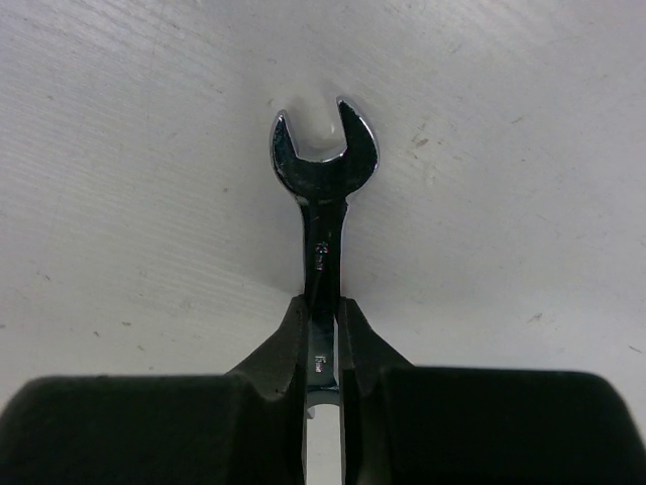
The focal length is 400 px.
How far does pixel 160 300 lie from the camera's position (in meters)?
0.15

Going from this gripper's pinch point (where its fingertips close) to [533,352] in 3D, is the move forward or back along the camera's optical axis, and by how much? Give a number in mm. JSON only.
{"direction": "forward", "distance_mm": 36}

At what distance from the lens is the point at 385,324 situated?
16.7 cm

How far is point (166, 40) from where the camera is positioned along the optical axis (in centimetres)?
9.5

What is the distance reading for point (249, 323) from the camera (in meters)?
0.16

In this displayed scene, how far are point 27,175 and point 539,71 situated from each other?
0.15 m

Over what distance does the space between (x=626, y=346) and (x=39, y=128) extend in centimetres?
24.5

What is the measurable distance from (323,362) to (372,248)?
0.05m

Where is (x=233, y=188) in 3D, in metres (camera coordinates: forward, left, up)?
(0.122, 0.029, 0.017)

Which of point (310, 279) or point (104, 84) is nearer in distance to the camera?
point (104, 84)

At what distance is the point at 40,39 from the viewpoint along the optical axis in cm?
9.4

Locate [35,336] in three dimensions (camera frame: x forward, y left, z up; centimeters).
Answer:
(16.3, 12.1, -3.8)

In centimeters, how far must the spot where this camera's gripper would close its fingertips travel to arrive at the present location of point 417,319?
4.3

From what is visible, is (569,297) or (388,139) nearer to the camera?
(388,139)

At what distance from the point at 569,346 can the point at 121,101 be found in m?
0.20

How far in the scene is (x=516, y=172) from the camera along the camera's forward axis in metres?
0.12

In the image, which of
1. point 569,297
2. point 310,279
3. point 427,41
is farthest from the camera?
point 569,297

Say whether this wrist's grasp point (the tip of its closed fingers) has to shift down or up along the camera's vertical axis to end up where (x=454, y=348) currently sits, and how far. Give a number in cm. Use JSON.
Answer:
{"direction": "down", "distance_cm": 2.3}

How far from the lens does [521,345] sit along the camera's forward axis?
180 mm

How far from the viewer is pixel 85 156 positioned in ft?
0.37

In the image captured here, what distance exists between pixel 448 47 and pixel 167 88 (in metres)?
0.07

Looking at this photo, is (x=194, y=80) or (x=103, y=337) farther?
(x=103, y=337)

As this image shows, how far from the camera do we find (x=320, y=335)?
14.8 cm

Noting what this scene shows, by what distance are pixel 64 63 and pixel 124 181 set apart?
0.111 ft

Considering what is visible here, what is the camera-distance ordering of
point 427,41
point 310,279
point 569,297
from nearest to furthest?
point 427,41, point 310,279, point 569,297

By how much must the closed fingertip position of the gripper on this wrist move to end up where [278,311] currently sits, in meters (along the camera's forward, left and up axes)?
(0.010, 0.018, -0.003)

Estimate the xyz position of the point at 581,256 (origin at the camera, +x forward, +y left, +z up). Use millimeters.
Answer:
(146, -95, -4)
